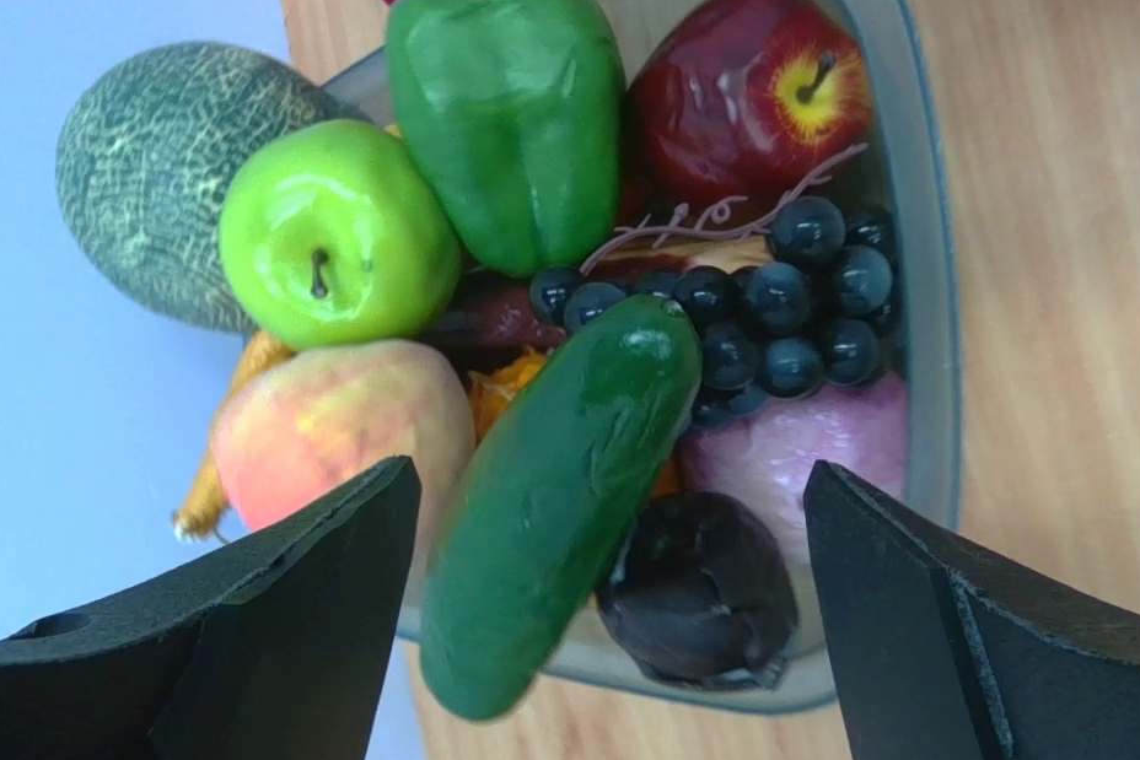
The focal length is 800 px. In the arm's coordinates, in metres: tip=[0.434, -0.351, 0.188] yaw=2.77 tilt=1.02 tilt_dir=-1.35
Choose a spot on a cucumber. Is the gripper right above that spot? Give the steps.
Cucumber: at (581, 440)
Where the gripper would land: (877, 428)
Gap right in the image ≈ -0.022 m
Gap up in the image ≈ 0.005 m
Image right, in the arm's axes = (cos(yaw), sin(yaw)) = (cos(2.77), sin(2.77)) = (-0.932, 0.363)
Image up, in the arm's axes = (-sin(yaw), cos(yaw)) = (-0.363, -0.932)
Move = gap right × image right + gap up × image up = -0.022 × (-0.932, 0.363) + 0.005 × (-0.363, -0.932) = (0.019, -0.013) m
New position = tip + move = (0.434, -0.351) + (0.019, -0.013) = (0.453, -0.364) m
Distance to move = √(0.019² + (-0.013)²) = 0.023 m
Lined up (within 0.02 m)? 0.023 ≥ 0.02, so no
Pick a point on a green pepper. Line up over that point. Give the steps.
Green pepper: at (504, 63)
Where the gripper would land: (877, 428)
Gap right in the image ≈ -0.082 m
Gap up in the image ≈ 0.104 m
Image right, in the arm's axes = (cos(yaw), sin(yaw)) = (cos(2.77), sin(2.77)) = (-0.932, 0.363)
Image up, in the arm's axes = (-sin(yaw), cos(yaw)) = (-0.363, -0.932)
Move = gap right × image right + gap up × image up = -0.082 × (-0.932, 0.363) + 0.104 × (-0.363, -0.932) = (0.039, -0.127) m
New position = tip + move = (0.434, -0.351) + (0.039, -0.127) = (0.473, -0.478) m
Distance to move = √(0.039² + (-0.127)²) = 0.133 m
Lined up already (within 0.02 m)? 0.133 ≥ 0.02, so no
